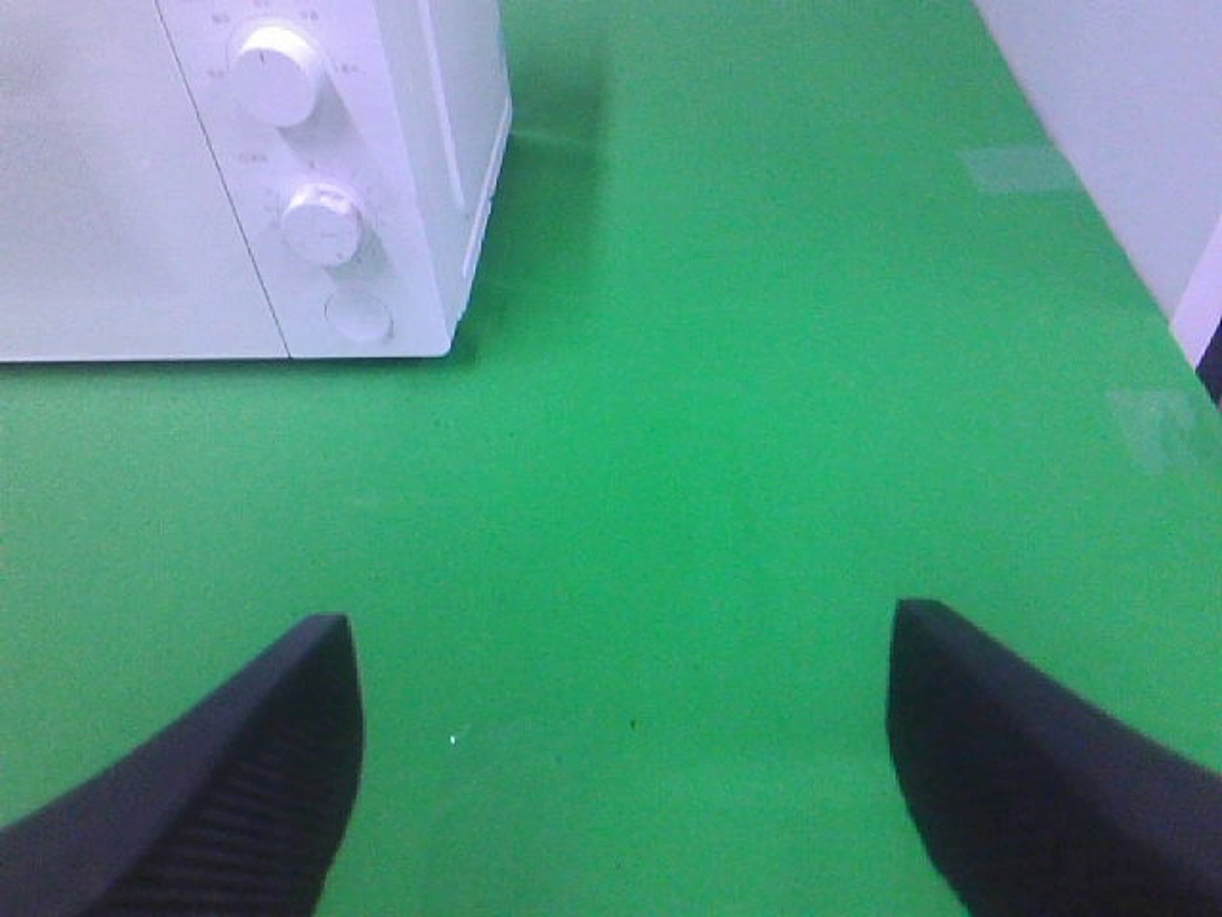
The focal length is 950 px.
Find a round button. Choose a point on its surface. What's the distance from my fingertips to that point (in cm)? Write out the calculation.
Where the fingertips would meet: at (614, 670), depth ≈ 12.0 cm
Round button: at (277, 71), depth ≈ 40.7 cm
Ahead = object depth − fingertip depth = 40.7 − 12.0 = 28.7 cm
Right of the fingertips ≈ -14.2 cm
Down from the fingertips ≈ -18.0 cm
Straight-line distance = √(ahead² + right² + down²) = √(28.7² + (-14.2)² + (-18.0)²) = 36.7 cm
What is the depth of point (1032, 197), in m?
0.678
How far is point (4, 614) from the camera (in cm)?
44.8
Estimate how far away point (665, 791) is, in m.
0.384
